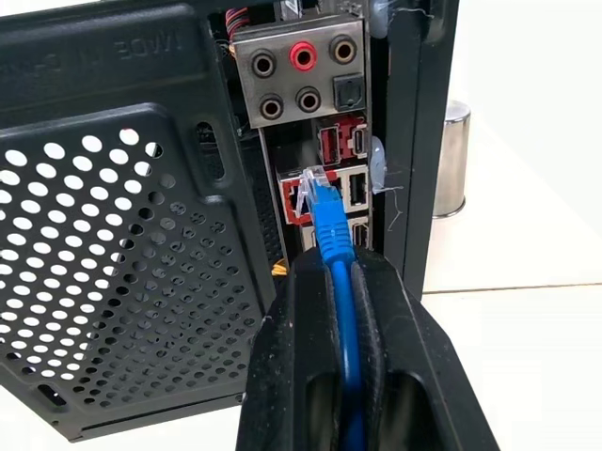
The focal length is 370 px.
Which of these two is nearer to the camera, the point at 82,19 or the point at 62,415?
the point at 82,19

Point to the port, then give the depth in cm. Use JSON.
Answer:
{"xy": [293, 201], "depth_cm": 12.9}

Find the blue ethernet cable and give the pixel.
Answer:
(331, 226)

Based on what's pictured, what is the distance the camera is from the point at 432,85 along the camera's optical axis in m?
0.111

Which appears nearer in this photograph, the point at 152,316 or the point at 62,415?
the point at 152,316

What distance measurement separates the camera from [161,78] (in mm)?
98

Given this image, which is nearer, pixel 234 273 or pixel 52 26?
pixel 52 26

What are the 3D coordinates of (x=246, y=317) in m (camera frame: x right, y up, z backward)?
(-0.021, -0.039, -0.157)

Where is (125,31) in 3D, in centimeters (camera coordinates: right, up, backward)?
(-4.2, 4.7, -9.0)

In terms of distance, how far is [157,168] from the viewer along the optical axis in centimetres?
11.1

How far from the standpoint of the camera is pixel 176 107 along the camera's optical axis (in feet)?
0.338

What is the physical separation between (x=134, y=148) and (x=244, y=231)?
45 mm

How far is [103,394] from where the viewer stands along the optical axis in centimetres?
17.0

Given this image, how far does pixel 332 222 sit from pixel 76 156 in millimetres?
75

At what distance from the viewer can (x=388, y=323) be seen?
0.204ft

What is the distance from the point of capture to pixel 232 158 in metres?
0.115

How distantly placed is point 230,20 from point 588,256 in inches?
10.45

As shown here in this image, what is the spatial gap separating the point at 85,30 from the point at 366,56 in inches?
2.88

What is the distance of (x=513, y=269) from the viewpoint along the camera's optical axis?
242 millimetres
